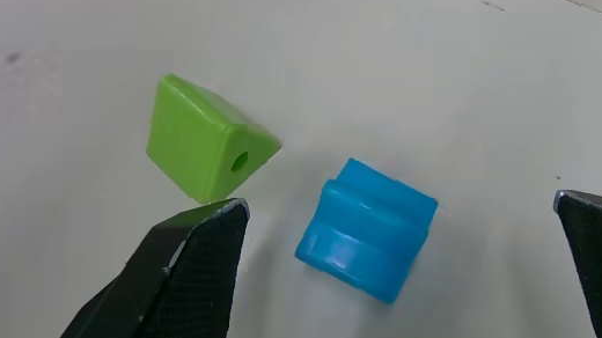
<question>Splitting the image with a vertical line between the blue block at (365, 236) and the green block at (205, 145), is the blue block at (365, 236) in the right or left part?</question>
<answer>right</answer>
<question>If objects are stored in an array ordered by image column, with index 0 at the left, which gets the last index: the blue block at (365, 236) or the green block at (205, 145)?</question>
<answer>the blue block</answer>
